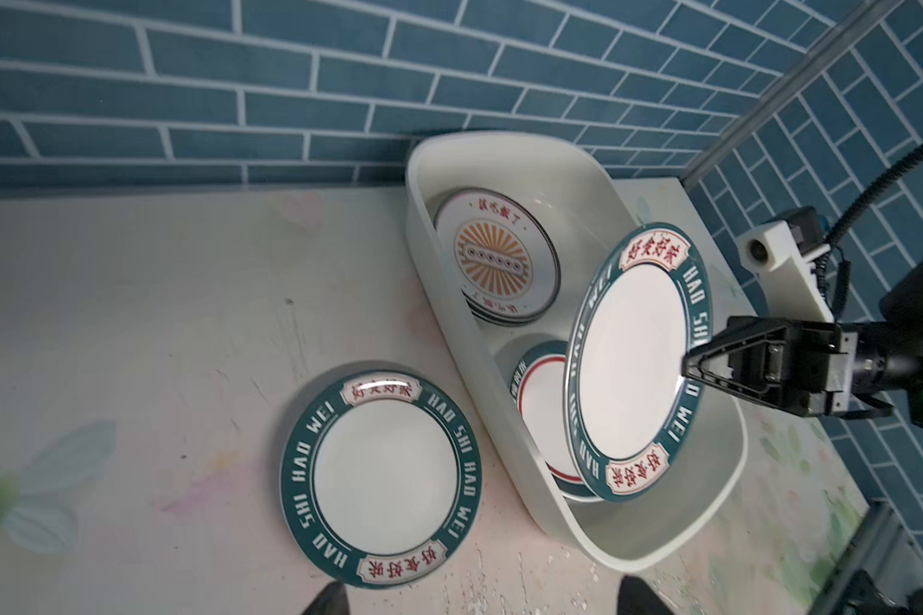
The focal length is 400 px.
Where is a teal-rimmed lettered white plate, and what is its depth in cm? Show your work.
Location: (379, 481)
Edges: (280, 479), (480, 479)
Size in the image = 480 - 280 = 200 px
Physical size ≈ 17.8 cm
Distance = focal length * physical size / size in the image = 400 * 17.8 / 200 = 35.6 cm
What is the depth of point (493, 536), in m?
0.401
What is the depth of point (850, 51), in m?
0.677
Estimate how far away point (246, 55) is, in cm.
33.2
